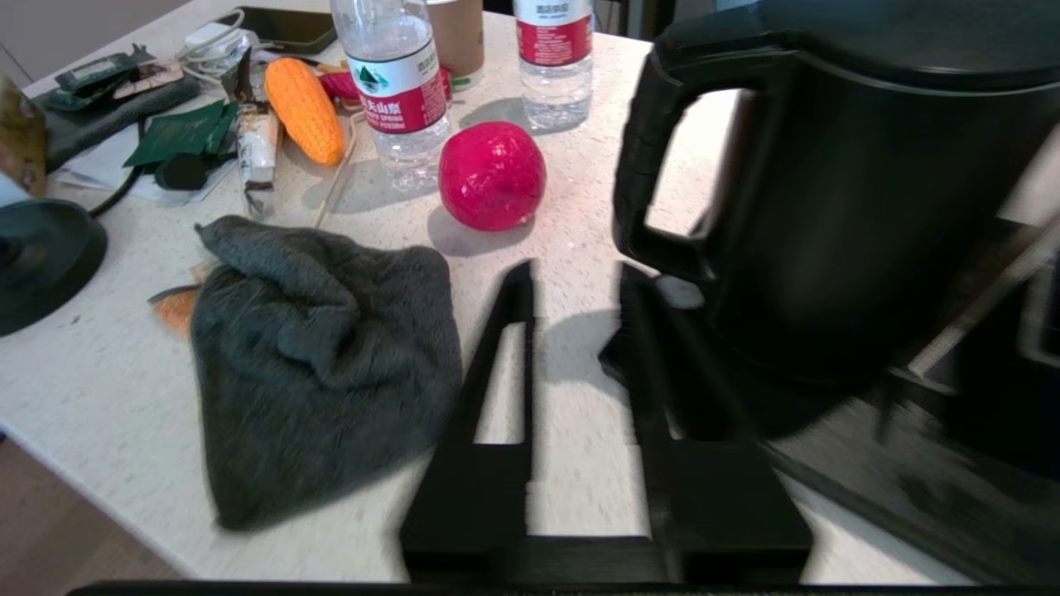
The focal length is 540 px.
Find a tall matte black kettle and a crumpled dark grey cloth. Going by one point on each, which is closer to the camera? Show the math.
Tall matte black kettle: pixel (845, 190), depth ≈ 23.2 cm
Crumpled dark grey cloth: pixel (323, 356), depth ≈ 32.5 cm
Depths: 23.2 < 32.5
Closer: tall matte black kettle
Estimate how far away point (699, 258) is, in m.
0.320
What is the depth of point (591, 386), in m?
0.335
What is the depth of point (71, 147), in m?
0.508
